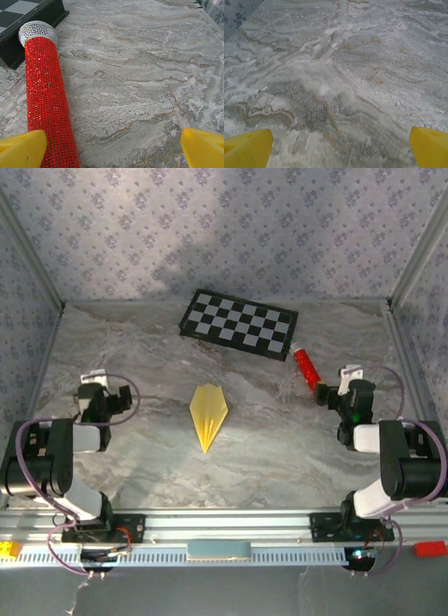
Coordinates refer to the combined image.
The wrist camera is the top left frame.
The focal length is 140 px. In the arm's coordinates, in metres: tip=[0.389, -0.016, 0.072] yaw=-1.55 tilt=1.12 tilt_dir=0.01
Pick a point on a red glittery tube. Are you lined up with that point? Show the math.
Red glittery tube: pixel (45, 98)
Going straight down, the gripper lands at: (113, 153)
Error right in the picture ≈ -0.066 m
Error up in the picture ≈ 0.043 m
Picture right, in the arm's axes = (cos(yaw), sin(yaw)) = (cos(-1.55), sin(-1.55)) = (0.021, -1.000)
Picture up, in the arm's axes = (-sin(yaw), cos(yaw)) = (1.000, 0.021)
Move = error right × picture right + error up × picture up = -0.066 × (0.021, -1.000) + 0.043 × (1.000, 0.021) = (0.042, 0.067) m
Goal = tip + move = (0.389, -0.016) + (0.042, 0.067) = (0.431, 0.051) m
Length of the move = √(0.042² + 0.067²) = 0.079 m
Lined up (within 0.02 m)? 0.079 ≥ 0.02, so no
